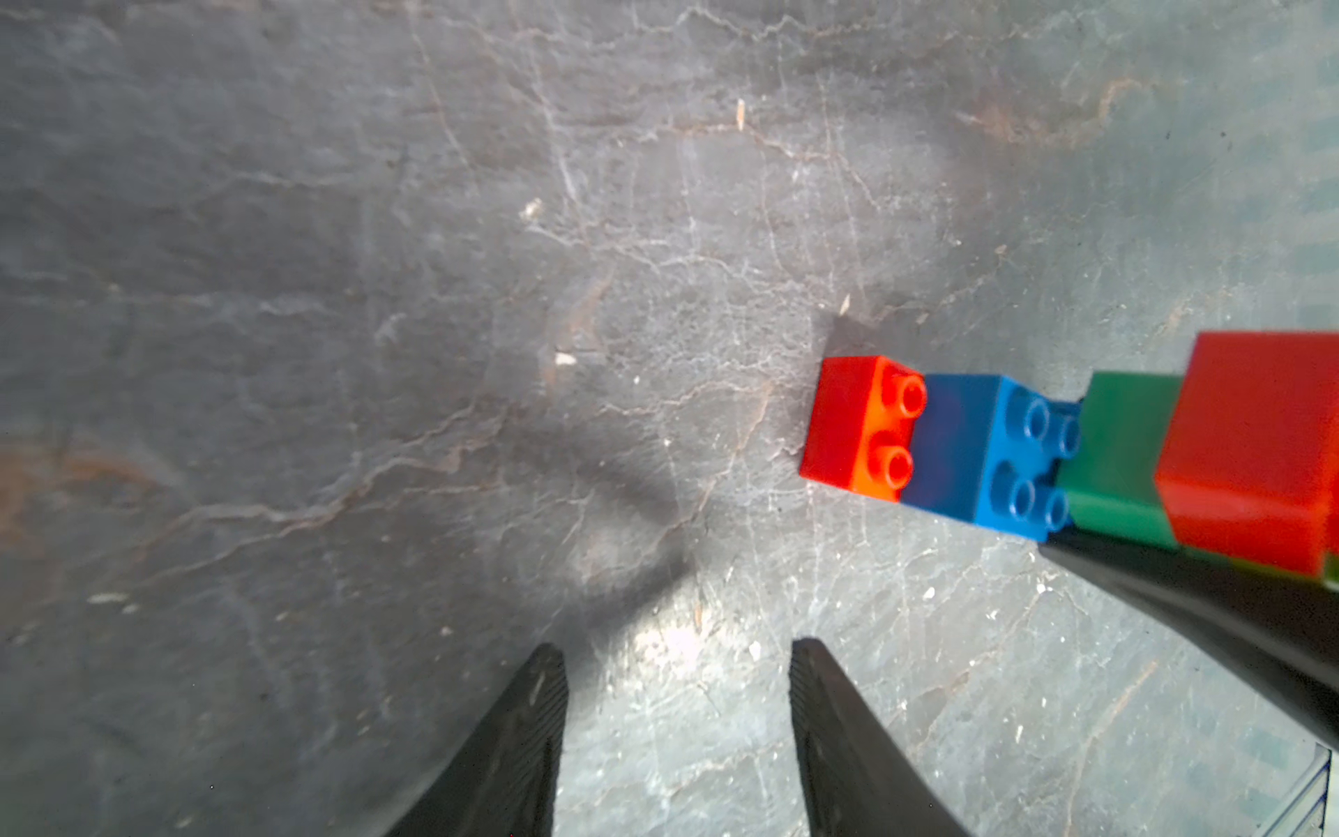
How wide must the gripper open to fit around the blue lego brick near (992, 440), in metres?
I'd say 0.03 m.
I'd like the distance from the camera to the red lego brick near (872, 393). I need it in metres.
Somewhere near 0.11 m.
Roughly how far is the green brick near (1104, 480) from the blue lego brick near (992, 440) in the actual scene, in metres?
Close to 0.03 m.
